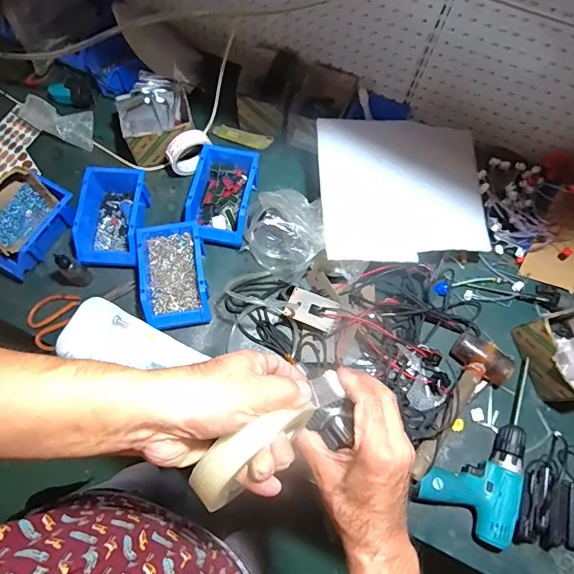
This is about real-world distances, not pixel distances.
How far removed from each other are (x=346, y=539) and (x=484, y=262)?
0.659 m

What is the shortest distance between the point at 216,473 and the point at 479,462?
0.581 m

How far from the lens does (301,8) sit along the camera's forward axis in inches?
30.70

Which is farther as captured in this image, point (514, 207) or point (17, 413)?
point (514, 207)

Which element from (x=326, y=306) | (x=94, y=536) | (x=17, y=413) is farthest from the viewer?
(x=326, y=306)

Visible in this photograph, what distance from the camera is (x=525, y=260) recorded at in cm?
82.4

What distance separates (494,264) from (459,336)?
0.593 ft

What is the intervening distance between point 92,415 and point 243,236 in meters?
0.574

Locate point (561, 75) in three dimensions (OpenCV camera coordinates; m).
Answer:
(0.444, -0.344, 0.692)

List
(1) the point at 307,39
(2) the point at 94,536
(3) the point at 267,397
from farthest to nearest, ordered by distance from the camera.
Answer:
(1) the point at 307,39
(2) the point at 94,536
(3) the point at 267,397

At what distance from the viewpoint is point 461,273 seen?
32.50 inches

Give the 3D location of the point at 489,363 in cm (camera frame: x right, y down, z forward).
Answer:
(34.6, 13.2, 72.5)

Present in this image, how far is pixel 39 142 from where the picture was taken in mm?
906

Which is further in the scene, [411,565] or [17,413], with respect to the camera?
[411,565]

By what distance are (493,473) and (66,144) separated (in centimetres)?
105.5

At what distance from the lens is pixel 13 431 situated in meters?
0.238

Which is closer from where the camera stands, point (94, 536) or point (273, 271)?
point (94, 536)

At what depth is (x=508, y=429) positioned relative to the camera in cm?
71.8

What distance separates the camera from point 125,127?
838mm

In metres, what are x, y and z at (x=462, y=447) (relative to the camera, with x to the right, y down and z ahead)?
(0.301, 0.275, 0.724)

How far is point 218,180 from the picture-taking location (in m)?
0.846

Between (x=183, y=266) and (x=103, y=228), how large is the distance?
0.202 metres

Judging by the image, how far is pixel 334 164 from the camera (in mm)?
762
